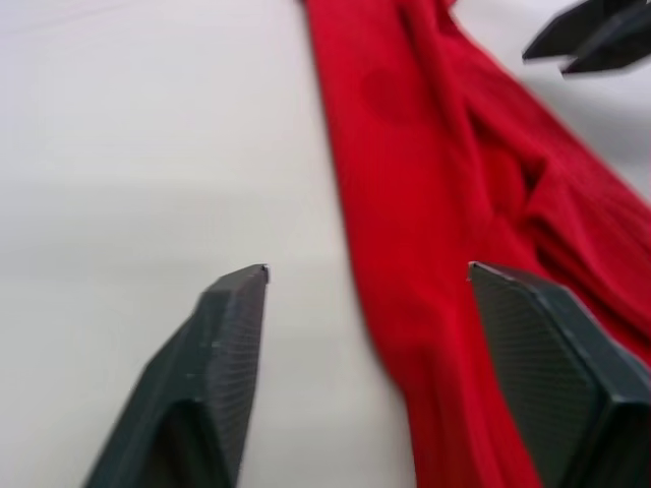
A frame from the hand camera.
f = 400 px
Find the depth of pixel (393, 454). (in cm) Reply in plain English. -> The z-distance from the camera to pixel (393, 454) is 11.4cm.
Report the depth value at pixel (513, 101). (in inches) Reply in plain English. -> From the viewpoint of this photo, pixel (513, 101) is 8.6in away.
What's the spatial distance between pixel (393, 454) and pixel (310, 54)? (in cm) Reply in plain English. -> In the real scene, pixel (393, 454) and pixel (310, 54) are separated by 21.2cm, point to point.
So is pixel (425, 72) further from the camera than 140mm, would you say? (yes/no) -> Yes.
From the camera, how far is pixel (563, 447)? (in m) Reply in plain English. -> In camera coordinates, pixel (563, 447) has a depth of 0.062m.
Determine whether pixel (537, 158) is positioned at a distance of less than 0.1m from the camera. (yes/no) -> No.
